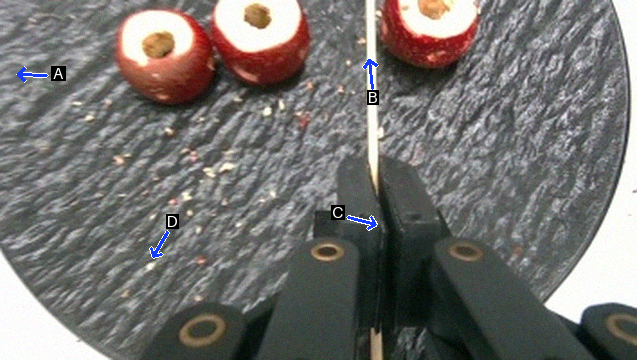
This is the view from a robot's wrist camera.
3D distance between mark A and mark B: 4.5 inches
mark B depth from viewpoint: 5.3 inches
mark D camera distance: 4.5 inches
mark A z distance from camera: 5.0 inches
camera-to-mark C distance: 3.1 inches
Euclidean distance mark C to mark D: 2.8 inches
